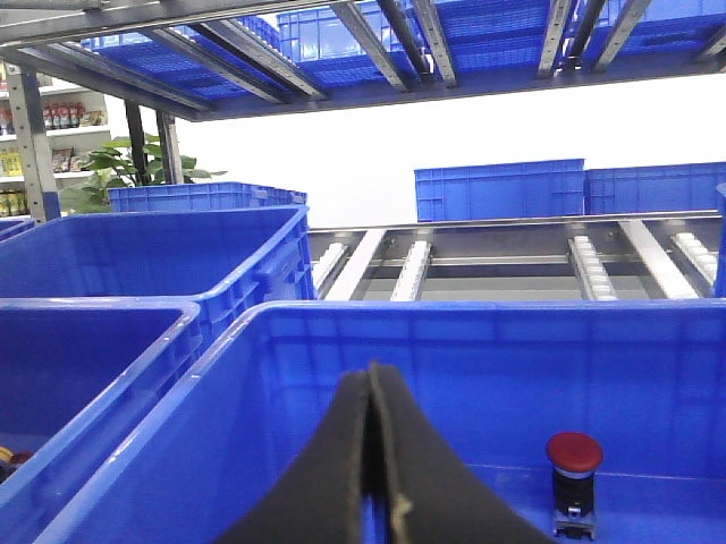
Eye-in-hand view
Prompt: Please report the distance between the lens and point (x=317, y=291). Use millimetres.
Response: 833 mm

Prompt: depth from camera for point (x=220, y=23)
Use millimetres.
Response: 1027 mm

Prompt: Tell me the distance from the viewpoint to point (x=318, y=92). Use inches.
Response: 57.9 in

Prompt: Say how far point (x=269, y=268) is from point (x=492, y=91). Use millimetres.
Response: 986 mm

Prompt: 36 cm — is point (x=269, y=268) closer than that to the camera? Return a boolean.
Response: false

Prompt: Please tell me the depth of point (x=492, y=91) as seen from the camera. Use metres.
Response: 1.384 m

